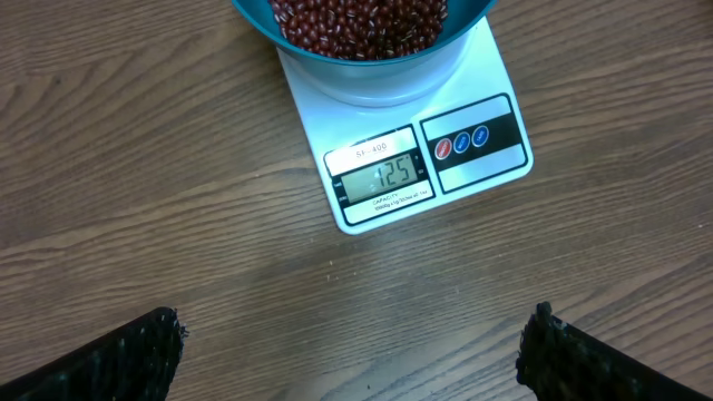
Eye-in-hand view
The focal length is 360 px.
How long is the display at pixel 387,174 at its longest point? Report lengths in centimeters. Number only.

5.2

